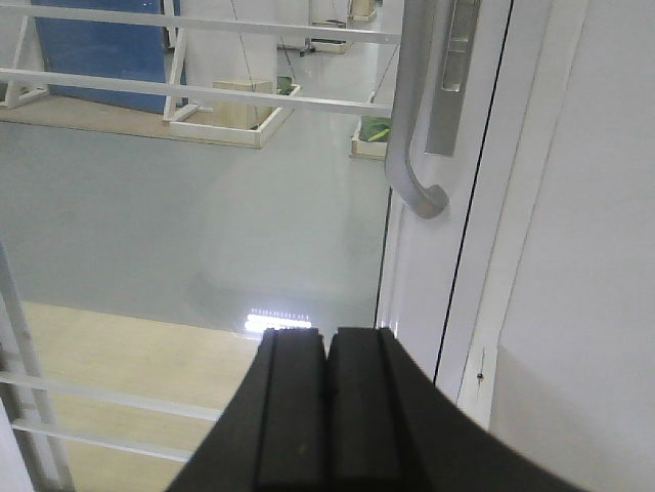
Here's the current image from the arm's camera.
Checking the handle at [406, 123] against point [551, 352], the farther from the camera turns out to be point [551, 352].
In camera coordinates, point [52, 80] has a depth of 54 centimeters.
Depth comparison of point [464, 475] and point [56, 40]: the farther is point [56, 40].
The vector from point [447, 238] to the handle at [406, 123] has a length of 15 centimeters.
